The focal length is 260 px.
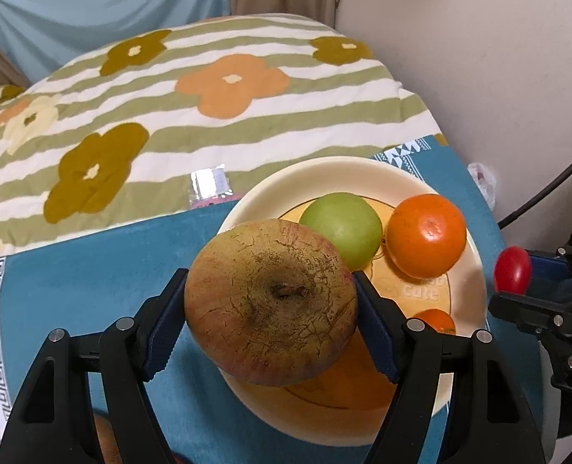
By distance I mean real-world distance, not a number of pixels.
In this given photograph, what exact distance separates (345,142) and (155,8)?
1.163 metres

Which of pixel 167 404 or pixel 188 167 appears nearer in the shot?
pixel 167 404

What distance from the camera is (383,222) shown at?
7.76 inches

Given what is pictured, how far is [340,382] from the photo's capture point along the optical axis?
5.66 inches

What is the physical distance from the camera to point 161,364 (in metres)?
0.072

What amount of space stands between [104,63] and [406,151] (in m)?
0.980

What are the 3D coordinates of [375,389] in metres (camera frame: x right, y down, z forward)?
(0.060, 0.106, 0.141)

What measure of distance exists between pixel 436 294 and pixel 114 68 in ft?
3.227

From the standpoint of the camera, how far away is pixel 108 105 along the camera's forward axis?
49.9 cm

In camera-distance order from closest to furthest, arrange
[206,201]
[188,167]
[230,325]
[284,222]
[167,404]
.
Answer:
[230,325] < [284,222] < [167,404] < [206,201] < [188,167]

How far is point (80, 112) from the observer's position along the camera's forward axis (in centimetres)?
49.8

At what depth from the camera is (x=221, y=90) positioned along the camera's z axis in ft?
1.755

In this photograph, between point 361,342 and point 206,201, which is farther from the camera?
point 206,201

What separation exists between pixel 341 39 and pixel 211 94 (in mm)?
532

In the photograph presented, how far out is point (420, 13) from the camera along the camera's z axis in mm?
522

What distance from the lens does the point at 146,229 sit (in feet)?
0.620

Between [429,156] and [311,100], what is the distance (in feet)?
1.281

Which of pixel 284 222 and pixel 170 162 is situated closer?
pixel 284 222

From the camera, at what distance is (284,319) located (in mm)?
80

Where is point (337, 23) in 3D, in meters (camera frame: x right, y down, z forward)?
(0.273, -1.003, 0.932)

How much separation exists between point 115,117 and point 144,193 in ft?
0.908

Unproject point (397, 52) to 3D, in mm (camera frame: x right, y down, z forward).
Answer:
(429, -649, 718)

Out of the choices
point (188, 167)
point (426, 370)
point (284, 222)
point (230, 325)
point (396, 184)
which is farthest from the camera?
point (188, 167)
